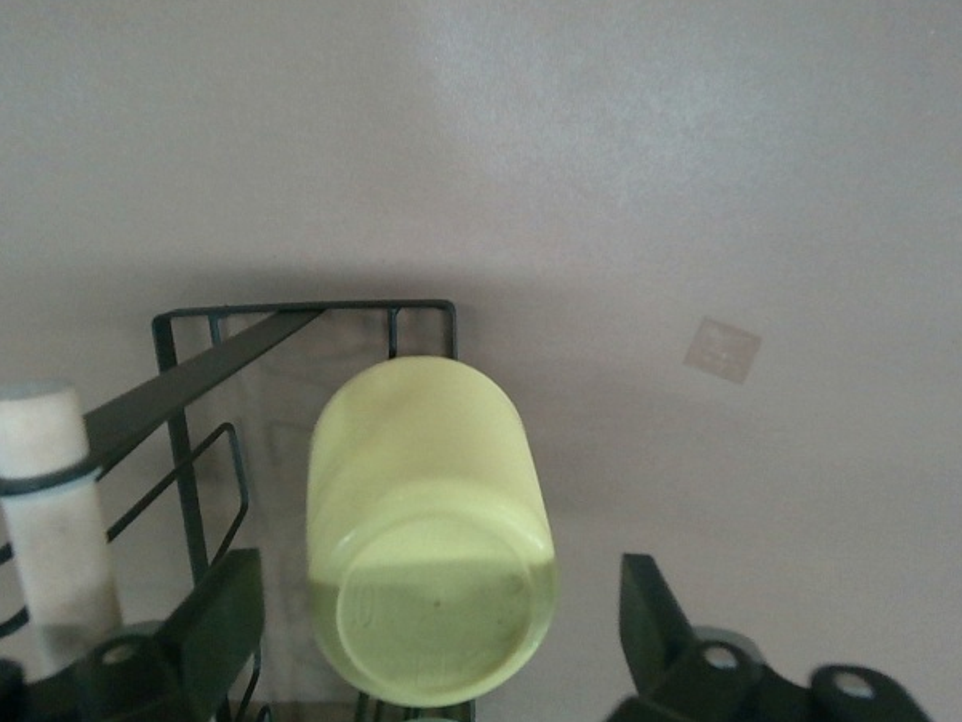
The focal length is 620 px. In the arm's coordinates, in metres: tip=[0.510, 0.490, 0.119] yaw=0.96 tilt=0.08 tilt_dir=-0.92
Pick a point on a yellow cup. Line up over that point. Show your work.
Yellow cup: at (428, 548)
Going straight down, the gripper lands at: (448, 568)
Gap right in the image ≈ -0.003 m
Gap up in the image ≈ 0.018 m
Image right, in the arm's axes = (cos(yaw), sin(yaw)) = (cos(0.96), sin(0.96)) = (0.574, 0.819)
Image up, in the arm's axes = (-sin(yaw), cos(yaw)) = (-0.819, 0.574)
Move = gap right * image right + gap up * image up = -0.003 * (0.574, 0.819) + 0.018 * (-0.819, 0.574) = (-0.016, 0.008) m
Goal = tip + move = (0.510, 0.490) + (-0.016, 0.008) = (0.494, 0.498) m
Distance to move = sqrt((-0.016)^2 + 0.008^2) = 0.018 m
Lined up before moving (within 0.02 m)? 0.018 < 0.02, so yes
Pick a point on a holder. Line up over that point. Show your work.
Holder: at (293, 317)
Going straight down, the gripper lands at: (448, 568)
Gap right in the image ≈ -0.073 m
Gap up in the image ≈ 0.052 m
Image right, in the arm's axes = (cos(yaw), sin(yaw)) = (cos(0.96), sin(0.96)) = (0.574, 0.819)
Image up, in the arm's axes = (-sin(yaw), cos(yaw)) = (-0.819, 0.574)
Move = gap right * image right + gap up * image up = -0.073 * (0.574, 0.819) + 0.052 * (-0.819, 0.574) = (-0.084, -0.030) m
Goal = tip + move = (0.510, 0.490) + (-0.084, -0.030) = (0.426, 0.460) m
Distance to move = sqrt((-0.084)^2 + (-0.030)^2) = 0.089 m
Lined up before moving (within 0.02 m)? 0.089 >= 0.02, so no
